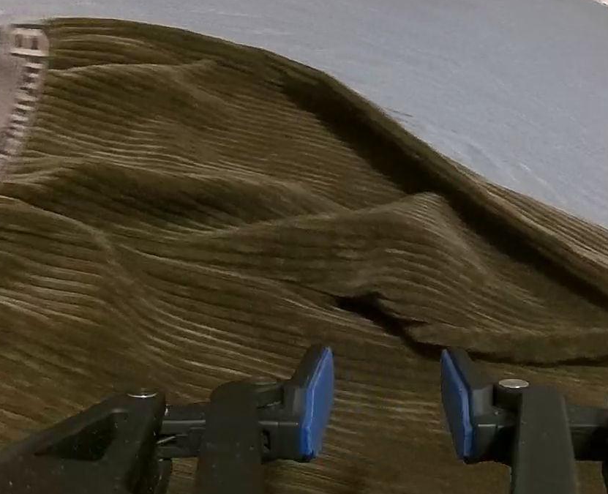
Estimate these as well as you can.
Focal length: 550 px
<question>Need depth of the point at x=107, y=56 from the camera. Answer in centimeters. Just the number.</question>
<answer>34.3</answer>
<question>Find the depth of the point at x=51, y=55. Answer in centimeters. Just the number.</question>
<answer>32.3</answer>
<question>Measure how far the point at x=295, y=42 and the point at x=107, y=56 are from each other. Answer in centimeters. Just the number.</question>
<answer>20.2</answer>
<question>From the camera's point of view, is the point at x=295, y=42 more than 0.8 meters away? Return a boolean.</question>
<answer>False</answer>
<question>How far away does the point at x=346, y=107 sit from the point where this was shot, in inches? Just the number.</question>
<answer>15.2</answer>
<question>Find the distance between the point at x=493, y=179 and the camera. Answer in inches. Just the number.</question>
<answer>18.0</answer>
